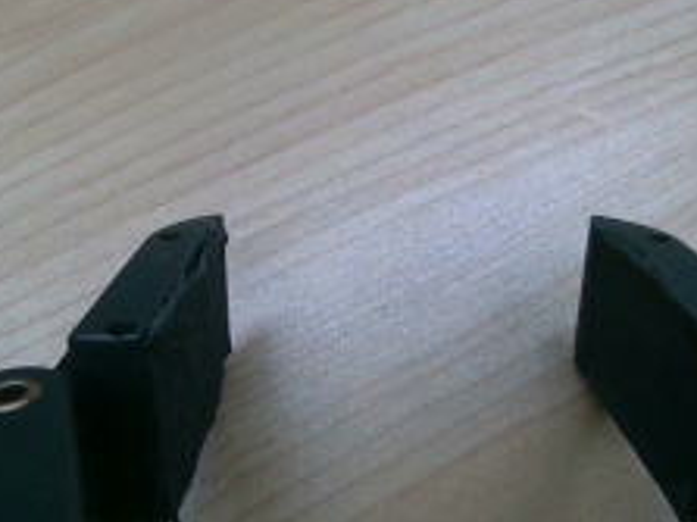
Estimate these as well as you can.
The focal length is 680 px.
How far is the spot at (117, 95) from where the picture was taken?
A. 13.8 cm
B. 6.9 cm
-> A.
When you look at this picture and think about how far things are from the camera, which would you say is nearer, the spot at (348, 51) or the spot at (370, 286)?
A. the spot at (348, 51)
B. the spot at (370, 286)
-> B.
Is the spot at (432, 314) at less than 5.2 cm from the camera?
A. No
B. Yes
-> A.
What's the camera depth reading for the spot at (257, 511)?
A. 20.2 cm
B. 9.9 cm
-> B.
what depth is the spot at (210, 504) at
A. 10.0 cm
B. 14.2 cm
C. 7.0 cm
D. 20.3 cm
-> A.
